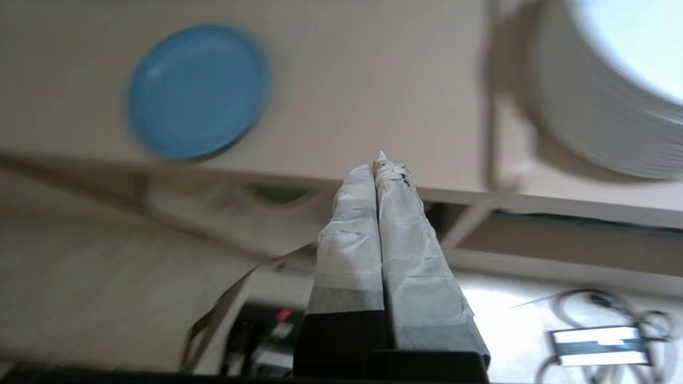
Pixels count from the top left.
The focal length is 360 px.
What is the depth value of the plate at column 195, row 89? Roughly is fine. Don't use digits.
four hundred seventy-two millimetres
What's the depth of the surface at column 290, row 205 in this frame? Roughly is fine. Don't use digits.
eight hundred forty-one millimetres
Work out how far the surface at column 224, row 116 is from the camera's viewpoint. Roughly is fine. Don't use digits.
four hundred fifty-three millimetres
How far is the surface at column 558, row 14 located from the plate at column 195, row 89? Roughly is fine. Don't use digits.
four hundred twenty millimetres
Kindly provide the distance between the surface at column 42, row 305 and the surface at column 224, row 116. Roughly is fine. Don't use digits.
one thousand five hundred forty-five millimetres
